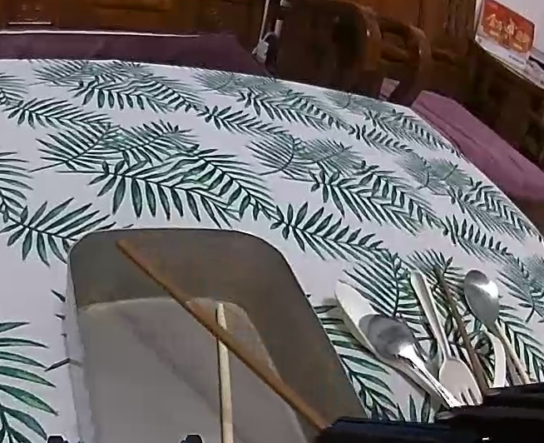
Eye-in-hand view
The grey metal tray at (294, 291) to the spot at pixel (190, 199), how far? Measure in cm.

16.5 cm.

How far is the grey metal tray at (294, 291) from where the picture was taken? Measure in cm.

28.0 cm.

What is the depth value of the spot at pixel (298, 67)? Measure in cm.

111.0 cm.

What's the as-the-crow-flies distance from the spot at pixel (229, 264) to the spot at pixel (58, 383)? Measure in cm.

12.4 cm.

Next, the distance between the spot at pixel (363, 108) and the spot at pixel (298, 67). Measure in cm.

36.3 cm.

Is the spot at pixel (58, 383) nearer to the point the photo was taken from than the spot at pixel (229, 264)? Answer yes or no.

Yes.

